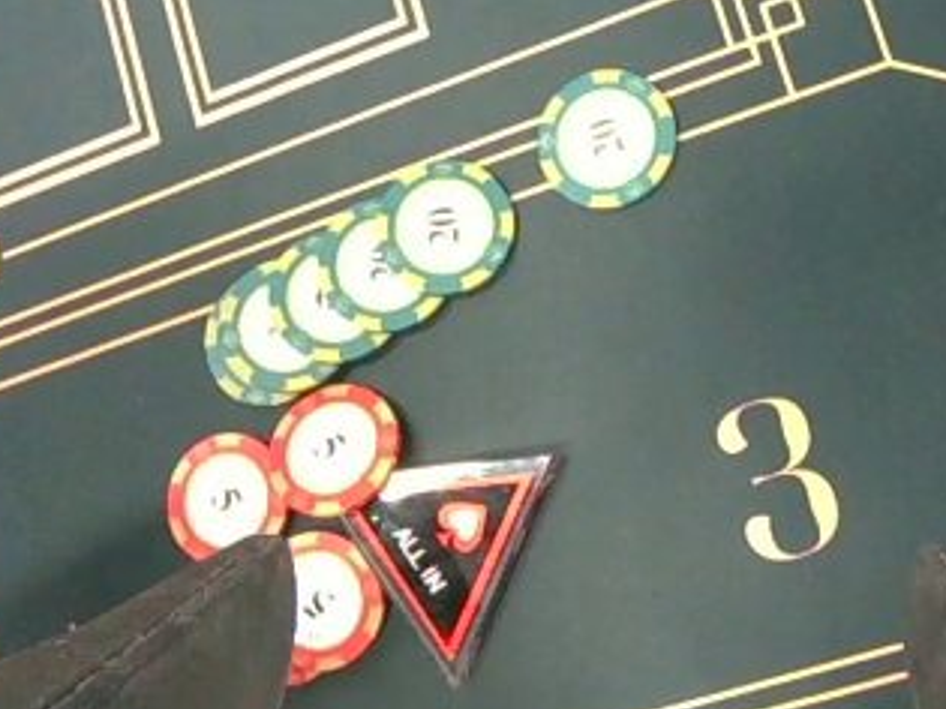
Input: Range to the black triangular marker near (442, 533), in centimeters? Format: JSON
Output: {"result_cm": 33.3}
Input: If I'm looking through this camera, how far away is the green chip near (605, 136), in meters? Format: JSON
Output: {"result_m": 0.334}
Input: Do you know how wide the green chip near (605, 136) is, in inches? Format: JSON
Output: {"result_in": 1.6}
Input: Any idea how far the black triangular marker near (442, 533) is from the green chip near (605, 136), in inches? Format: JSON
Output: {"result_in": 4.8}
